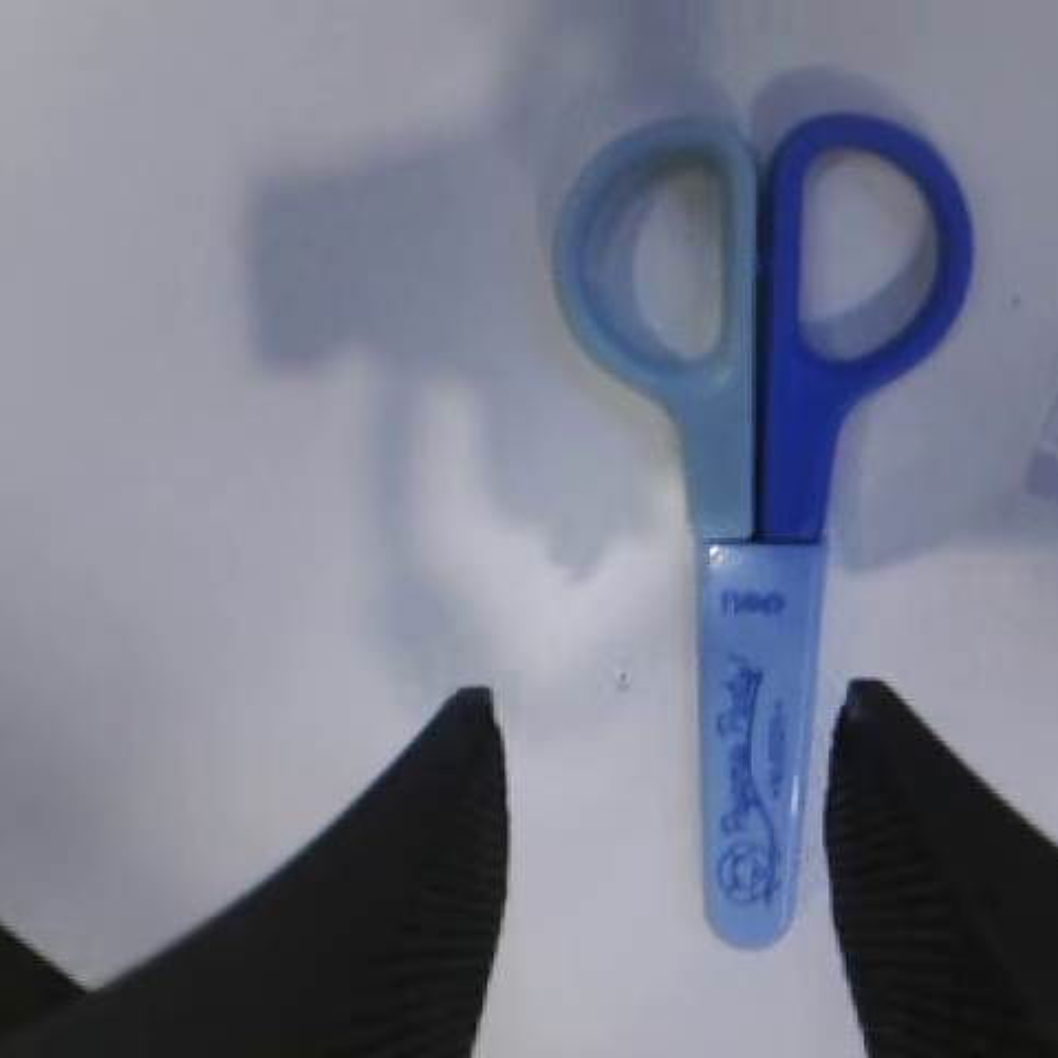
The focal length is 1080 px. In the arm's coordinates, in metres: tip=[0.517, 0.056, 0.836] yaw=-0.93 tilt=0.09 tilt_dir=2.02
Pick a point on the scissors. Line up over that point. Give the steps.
Scissors: pixel (759, 408)
Spot straight below the gripper: (682, 550)
Gap right in the image ≈ 0.010 m
Gap up in the image ≈ 0.024 m
Image right, in the arm's axes = (cos(yaw), sin(yaw)) = (cos(-0.93), sin(-0.93)) = (0.598, -0.802)
Image up, in the arm's axes = (-sin(yaw), cos(yaw)) = (0.802, 0.598)
Move = gap right * image right + gap up * image up = 0.010 * (0.598, -0.802) + 0.024 * (0.802, 0.598) = (0.025, 0.006) m
Goal = tip + move = (0.517, 0.056) + (0.025, 0.006) = (0.542, 0.062) m
Distance to move = sqrt(0.025^2 + 0.006^2) = 0.026 m
Lined up already (within 0.02 m)? 0.026 >= 0.02, so no
